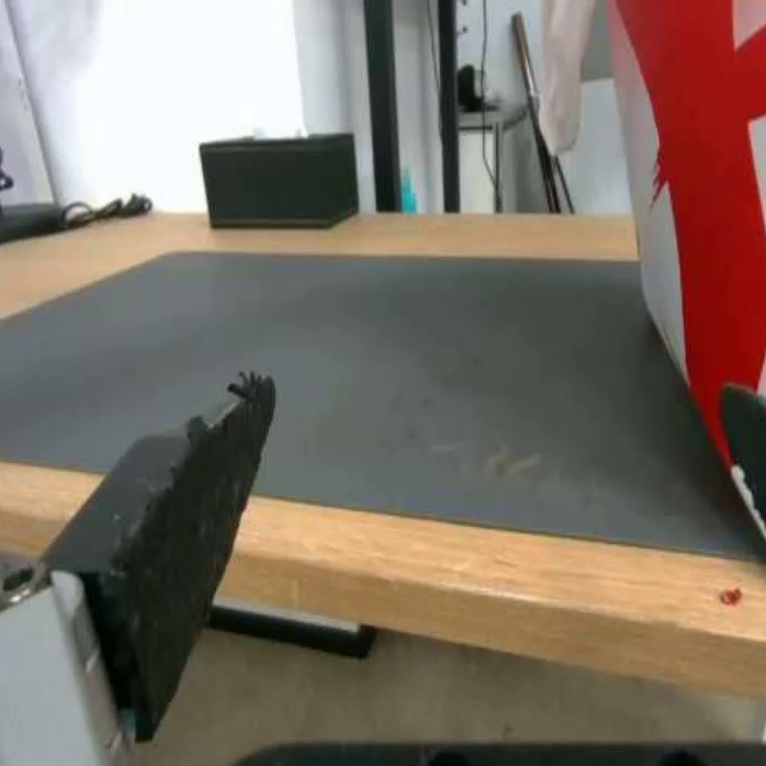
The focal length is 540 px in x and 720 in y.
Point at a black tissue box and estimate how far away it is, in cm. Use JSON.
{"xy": [278, 179], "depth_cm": 79.0}
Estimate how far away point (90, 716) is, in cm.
6.1
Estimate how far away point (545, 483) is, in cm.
28.4
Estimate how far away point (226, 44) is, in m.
0.875
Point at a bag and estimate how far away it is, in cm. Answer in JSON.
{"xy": [762, 186], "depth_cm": 19.9}
